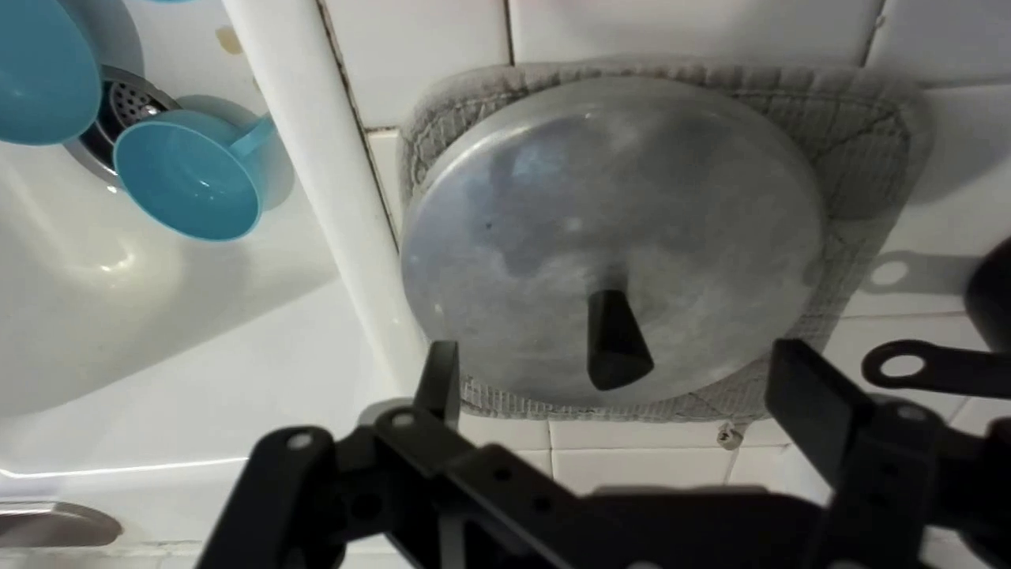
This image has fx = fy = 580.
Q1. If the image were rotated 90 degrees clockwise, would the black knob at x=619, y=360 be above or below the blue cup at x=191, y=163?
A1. below

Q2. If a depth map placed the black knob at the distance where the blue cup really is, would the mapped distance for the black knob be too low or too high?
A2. too high

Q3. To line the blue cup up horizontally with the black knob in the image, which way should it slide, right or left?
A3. right

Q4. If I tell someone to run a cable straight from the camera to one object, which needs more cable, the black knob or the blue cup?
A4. the blue cup

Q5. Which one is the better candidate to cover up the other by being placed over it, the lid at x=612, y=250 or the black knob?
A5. the lid

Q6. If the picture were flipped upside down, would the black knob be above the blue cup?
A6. yes

